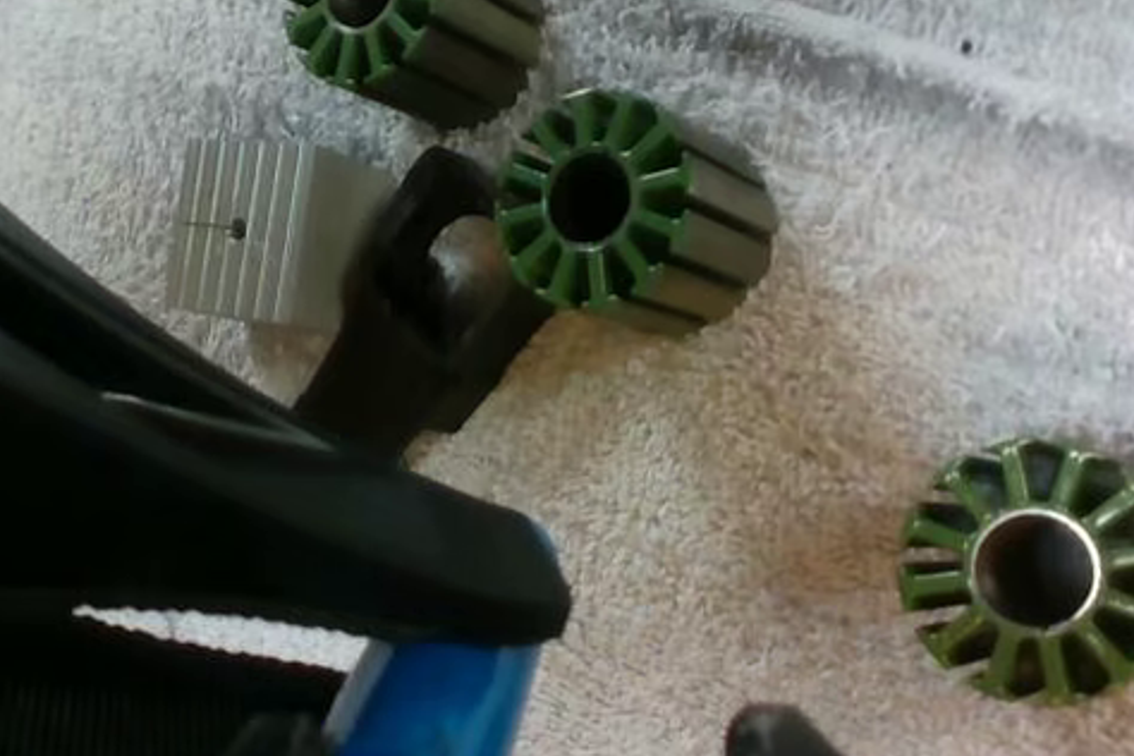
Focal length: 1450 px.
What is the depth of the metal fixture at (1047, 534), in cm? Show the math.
True span ≈ 3.8 cm
Edges: (1030, 697), (1057, 443)
Span in the image = sqrt((1057 - 1030)^2 + (697 - 443)^2) = 255 px
Depth = focal length * true span / span in the image = 1450 * 3.8 / 255 = 21.6 cm
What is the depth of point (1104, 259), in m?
0.247
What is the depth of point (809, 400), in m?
0.272
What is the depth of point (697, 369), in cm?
28.5
